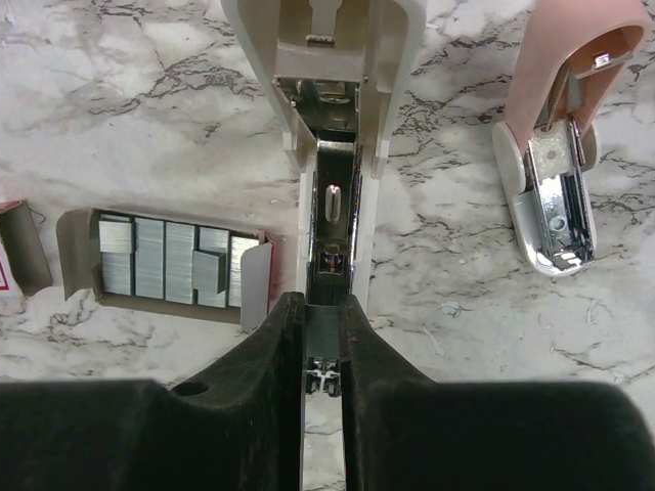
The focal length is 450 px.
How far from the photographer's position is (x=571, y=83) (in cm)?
12.3

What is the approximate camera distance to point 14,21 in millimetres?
167

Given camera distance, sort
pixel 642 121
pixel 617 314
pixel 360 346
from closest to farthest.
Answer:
pixel 360 346 < pixel 642 121 < pixel 617 314

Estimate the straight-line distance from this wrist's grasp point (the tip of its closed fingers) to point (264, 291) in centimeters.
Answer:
3.3

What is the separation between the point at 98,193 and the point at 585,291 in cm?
20.6

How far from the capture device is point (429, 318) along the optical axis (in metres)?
0.189

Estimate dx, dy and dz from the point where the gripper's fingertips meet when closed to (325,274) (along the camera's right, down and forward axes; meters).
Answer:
(0.001, -0.010, -0.007)

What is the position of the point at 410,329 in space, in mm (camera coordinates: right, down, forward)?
(36, 37, 192)

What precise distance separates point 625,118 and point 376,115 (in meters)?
0.112

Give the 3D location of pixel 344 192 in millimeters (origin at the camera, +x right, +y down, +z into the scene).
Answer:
(5, -15, 125)

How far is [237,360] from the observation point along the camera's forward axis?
0.089m

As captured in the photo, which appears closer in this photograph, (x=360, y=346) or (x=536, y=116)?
(x=360, y=346)

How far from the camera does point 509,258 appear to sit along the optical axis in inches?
7.04

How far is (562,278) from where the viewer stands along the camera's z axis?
0.180 metres

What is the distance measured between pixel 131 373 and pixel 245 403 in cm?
17.7

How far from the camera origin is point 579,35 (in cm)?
9.3

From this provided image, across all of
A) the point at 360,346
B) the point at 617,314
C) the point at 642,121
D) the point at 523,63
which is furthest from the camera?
the point at 617,314

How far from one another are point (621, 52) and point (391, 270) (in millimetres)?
109

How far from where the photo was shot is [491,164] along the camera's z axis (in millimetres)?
168

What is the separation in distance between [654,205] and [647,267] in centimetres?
2.6

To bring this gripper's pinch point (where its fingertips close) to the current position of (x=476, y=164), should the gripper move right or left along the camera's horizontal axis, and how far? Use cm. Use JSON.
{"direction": "right", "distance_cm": 5.8}

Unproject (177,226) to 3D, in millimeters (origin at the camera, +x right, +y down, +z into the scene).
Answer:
(-60, -8, 179)

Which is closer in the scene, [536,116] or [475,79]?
[536,116]

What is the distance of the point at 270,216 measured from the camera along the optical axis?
18.1 centimetres

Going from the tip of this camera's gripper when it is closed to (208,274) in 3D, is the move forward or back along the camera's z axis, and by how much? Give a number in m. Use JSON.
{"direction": "forward", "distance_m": 0.030}

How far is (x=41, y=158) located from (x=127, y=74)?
0.052m
